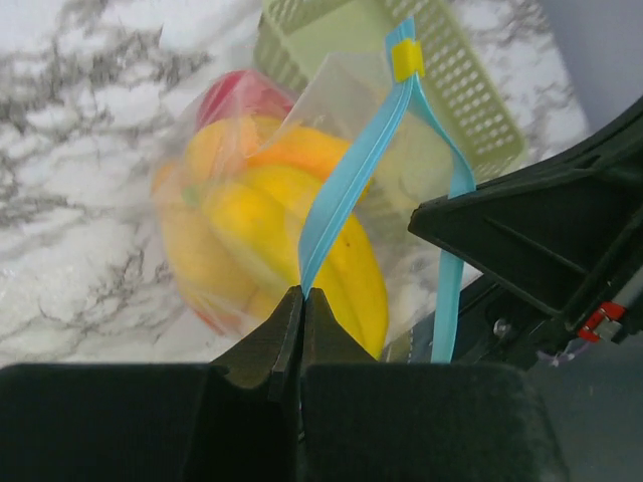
Camera distance of the spot at (217, 351)?
(a) 13.4 cm (b) 39.7 cm (c) 23.0 cm (d) 68.5 cm

b

Which is closer: the spot at (152, 218), the spot at (490, 151)?
(a) the spot at (490, 151) (b) the spot at (152, 218)

b

Say which is nearer to the lens: the spot at (93, 144) or the spot at (564, 22).
(a) the spot at (93, 144) (b) the spot at (564, 22)

a

Pick the farther one: the spot at (240, 411) or the spot at (65, 225).
(a) the spot at (65, 225) (b) the spot at (240, 411)

a

